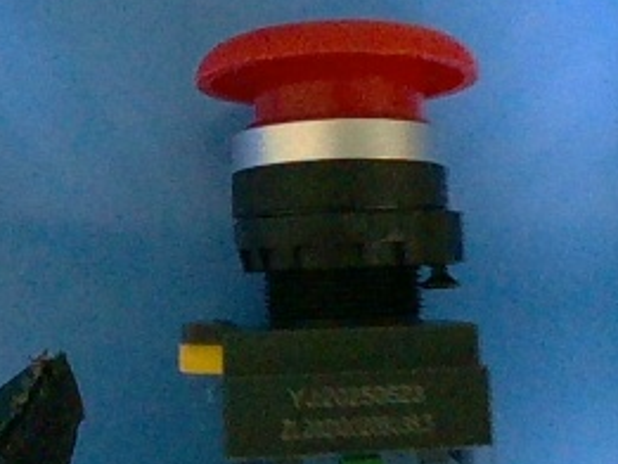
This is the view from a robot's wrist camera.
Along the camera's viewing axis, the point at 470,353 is 11 centimetres out.
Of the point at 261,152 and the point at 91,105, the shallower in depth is the point at 261,152.
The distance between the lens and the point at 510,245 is 15 centimetres.
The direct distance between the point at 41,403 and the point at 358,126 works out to 5 centimetres.
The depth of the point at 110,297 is 14 centimetres.
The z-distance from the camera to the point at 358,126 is 11 centimetres.
